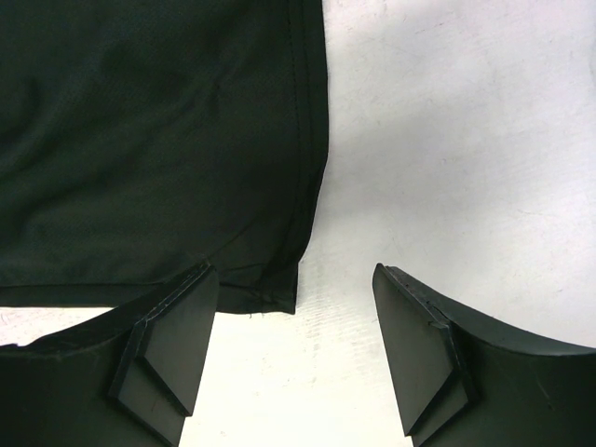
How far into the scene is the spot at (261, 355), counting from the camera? 21.9 cm
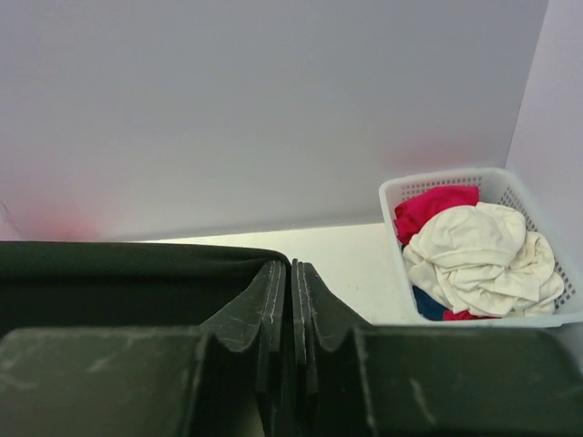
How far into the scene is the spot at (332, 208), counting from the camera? 83.5 cm
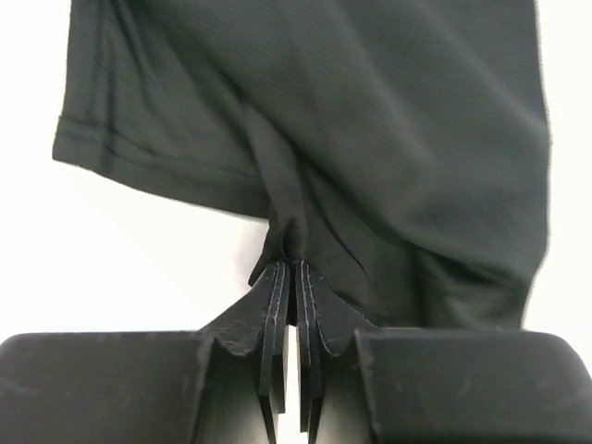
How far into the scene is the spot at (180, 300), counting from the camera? 15.9 cm
